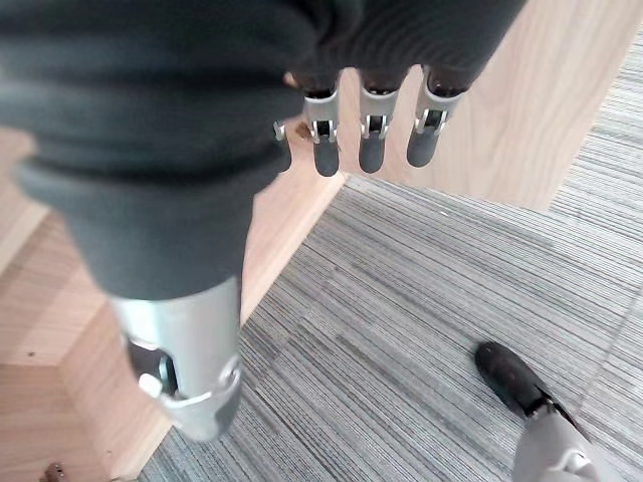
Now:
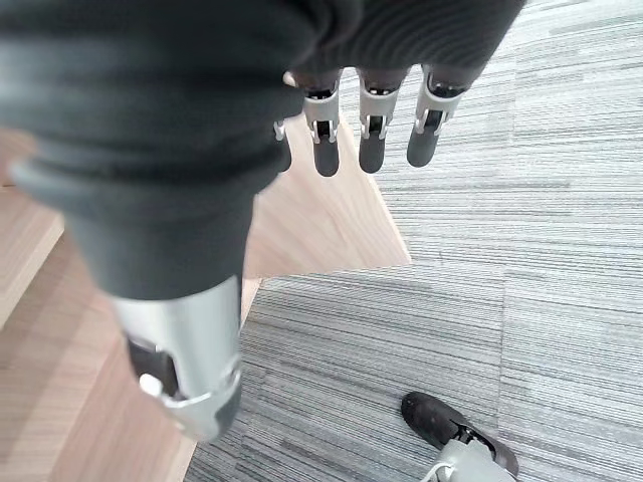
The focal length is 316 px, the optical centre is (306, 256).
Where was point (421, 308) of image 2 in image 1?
[532, 264]
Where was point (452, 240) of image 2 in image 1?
[601, 200]
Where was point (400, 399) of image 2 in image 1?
[476, 343]
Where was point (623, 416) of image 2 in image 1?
out of view
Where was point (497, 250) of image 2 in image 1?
out of view
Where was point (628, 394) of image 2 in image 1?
out of view
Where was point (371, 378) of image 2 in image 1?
[448, 312]
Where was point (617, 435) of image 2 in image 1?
out of view
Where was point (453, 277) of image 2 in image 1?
[586, 243]
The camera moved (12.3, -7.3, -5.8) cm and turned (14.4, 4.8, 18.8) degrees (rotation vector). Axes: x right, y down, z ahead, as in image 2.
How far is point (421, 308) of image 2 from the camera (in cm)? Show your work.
Same point in image 1: (532, 264)
Lens distortion: small
With the camera's turn undone = (532, 264) rotated by (-14.4, -4.8, -18.8) degrees = (500, 274)
Disparity in x = 500 - 421 = 79 px
Pixels from centre = 500 - 306 = 194 px
Depth = (focal length * move right - pixels from centre * move ahead) / disparity = (316 * 12.3 - 194 * (-5.8)) / 79 = (3886.8 - (-1125.2)) / 79 = 5012 / 79 = 63.4 cm
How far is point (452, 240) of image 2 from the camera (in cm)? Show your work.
Same point in image 1: (601, 200)
Lens distortion: small
With the camera's turn undone = (601, 200) rotated by (-14.4, -4.8, -18.8) degrees = (527, 202)
Disparity in x = 527 - 452 = 75 px
Pixels from centre = 527 - 306 = 221 px
Depth = (focal length * move right - pixels from centre * move ahead) / disparity = (316 * 12.3 - 221 * (-5.8)) / 75 = (3886.8 - (-1281.8)) / 75 = 5168.6 / 75 = 68.9 cm
